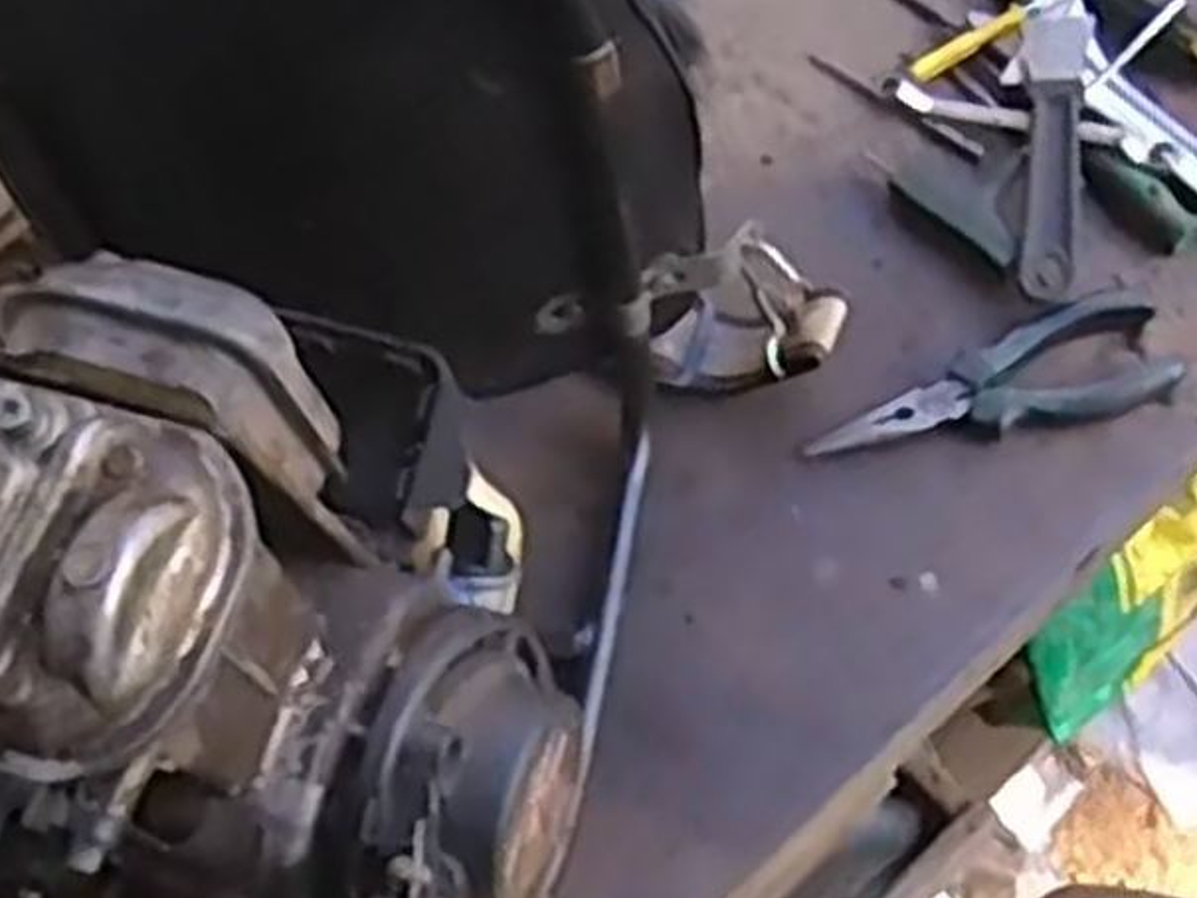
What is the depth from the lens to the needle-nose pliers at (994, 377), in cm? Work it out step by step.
Edge pixels: (803, 456), (1141, 345)
Physical span across the line of sight: about 14.9 cm
Apparent span = sqrt((1141 - 803)^2 + (456 - 345)^2) = 356 px
Focal length: about 1580 px
Depth = focal length * physical span / apparent span = 1580 * 14.9 / 356 = 66.1 cm
